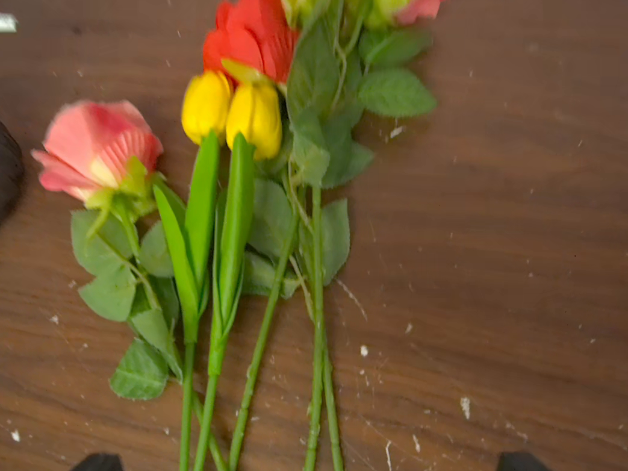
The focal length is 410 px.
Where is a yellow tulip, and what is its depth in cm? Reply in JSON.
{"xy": [254, 111], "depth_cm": 24.7}
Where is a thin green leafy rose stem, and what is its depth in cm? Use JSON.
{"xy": [282, 264], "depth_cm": 24.5}
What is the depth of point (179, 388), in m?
0.244
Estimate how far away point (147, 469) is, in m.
0.232
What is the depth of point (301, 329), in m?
0.244
